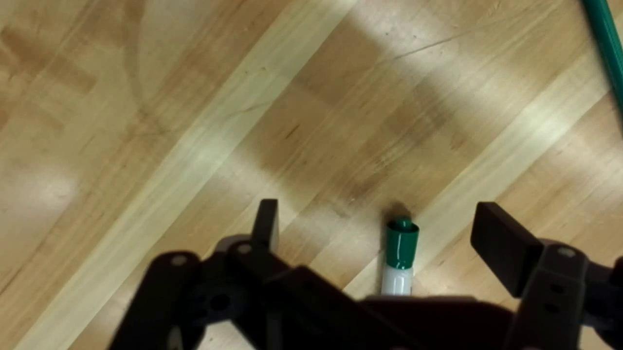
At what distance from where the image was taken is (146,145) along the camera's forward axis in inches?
7.97

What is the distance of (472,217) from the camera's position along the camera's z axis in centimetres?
21.3

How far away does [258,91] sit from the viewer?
19.6cm

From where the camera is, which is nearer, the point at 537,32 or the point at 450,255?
the point at 537,32

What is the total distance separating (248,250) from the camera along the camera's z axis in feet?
0.369

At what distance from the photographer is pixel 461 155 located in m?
0.203

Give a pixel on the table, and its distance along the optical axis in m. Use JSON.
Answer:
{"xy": [244, 62], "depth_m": 0.192}

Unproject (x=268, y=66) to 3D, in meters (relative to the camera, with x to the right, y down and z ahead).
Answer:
(-0.023, -0.059, 0.192)

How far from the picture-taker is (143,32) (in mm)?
188

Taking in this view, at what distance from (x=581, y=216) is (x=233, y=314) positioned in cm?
20.9

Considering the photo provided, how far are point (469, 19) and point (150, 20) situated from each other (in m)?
0.167

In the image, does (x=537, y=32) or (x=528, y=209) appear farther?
(x=528, y=209)

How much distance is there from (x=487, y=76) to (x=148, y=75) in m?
0.184

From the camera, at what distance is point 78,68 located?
0.630ft

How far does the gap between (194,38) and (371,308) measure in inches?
6.50

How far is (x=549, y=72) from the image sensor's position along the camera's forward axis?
7.54 inches

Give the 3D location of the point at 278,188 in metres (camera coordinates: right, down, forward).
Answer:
(-0.020, 0.008, 0.209)
